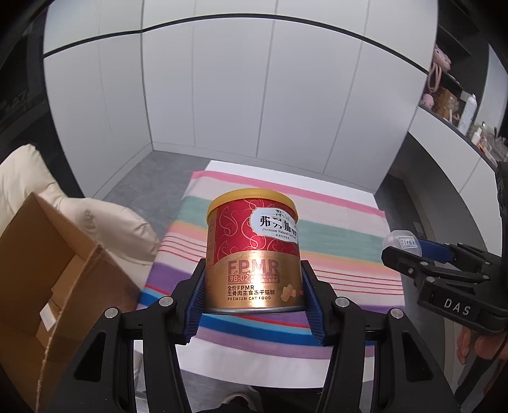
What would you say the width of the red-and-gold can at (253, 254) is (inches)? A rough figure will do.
The red-and-gold can at (253, 254): about 2 in.
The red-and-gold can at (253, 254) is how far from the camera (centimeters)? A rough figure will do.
Estimated at 9 cm.
